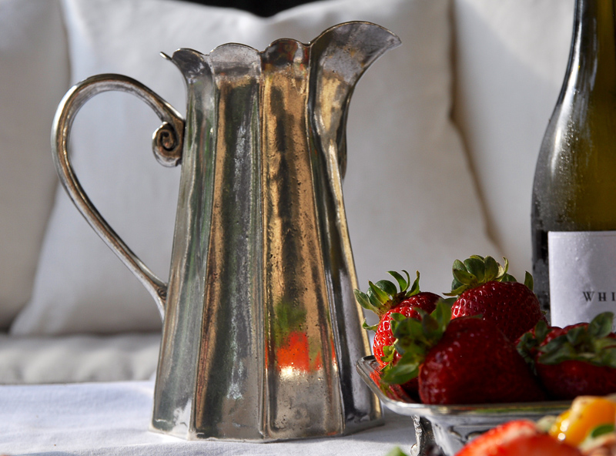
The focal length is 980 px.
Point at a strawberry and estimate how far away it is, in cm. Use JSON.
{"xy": [460, 361], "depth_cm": 42.3}
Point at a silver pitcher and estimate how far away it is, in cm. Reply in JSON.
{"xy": [255, 238], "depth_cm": 56.3}
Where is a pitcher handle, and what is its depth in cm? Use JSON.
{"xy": [160, 148], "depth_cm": 61.1}
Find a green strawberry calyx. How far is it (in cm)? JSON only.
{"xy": [480, 273], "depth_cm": 52.4}
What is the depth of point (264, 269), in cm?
56.0
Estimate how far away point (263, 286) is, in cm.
55.7
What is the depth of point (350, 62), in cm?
59.4
